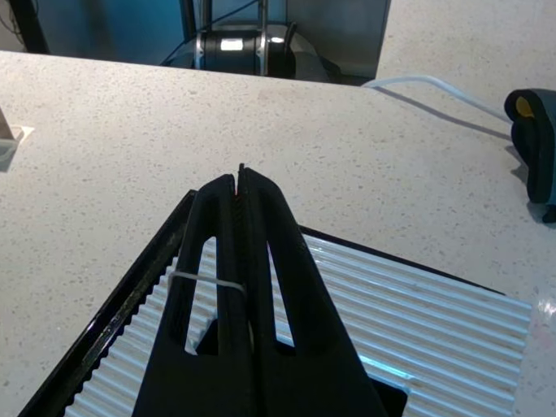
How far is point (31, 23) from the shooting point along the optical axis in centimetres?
142.0

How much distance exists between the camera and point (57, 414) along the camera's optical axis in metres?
0.169

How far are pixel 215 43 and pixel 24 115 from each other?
2.611 feet

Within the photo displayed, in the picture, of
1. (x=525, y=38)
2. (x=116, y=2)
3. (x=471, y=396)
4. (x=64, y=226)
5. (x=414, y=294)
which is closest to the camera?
(x=471, y=396)

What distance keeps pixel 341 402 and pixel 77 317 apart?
0.324 metres

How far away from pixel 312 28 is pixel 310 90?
1.181 m

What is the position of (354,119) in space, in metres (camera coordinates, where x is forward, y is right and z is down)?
(0.503, 0.068, -0.082)

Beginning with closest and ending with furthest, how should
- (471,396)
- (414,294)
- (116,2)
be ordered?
1. (471,396)
2. (414,294)
3. (116,2)

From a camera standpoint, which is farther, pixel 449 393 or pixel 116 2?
pixel 116 2

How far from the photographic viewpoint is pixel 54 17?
174.3cm

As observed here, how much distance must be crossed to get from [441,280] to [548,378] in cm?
19.3

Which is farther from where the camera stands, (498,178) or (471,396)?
(498,178)

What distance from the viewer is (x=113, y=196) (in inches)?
17.20

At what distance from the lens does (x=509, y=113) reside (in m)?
0.458

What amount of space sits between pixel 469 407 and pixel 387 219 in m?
0.262

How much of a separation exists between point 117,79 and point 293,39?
1.120m

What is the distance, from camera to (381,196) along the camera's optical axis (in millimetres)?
439

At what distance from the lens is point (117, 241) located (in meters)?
0.405

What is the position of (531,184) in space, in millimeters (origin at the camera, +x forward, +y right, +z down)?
(422, 185, -18)

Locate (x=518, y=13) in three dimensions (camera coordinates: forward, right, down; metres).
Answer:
(0.627, 0.262, -0.217)

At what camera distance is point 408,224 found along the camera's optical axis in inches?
16.56

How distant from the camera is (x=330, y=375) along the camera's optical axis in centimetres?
8.0

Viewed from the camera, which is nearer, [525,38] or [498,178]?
[498,178]
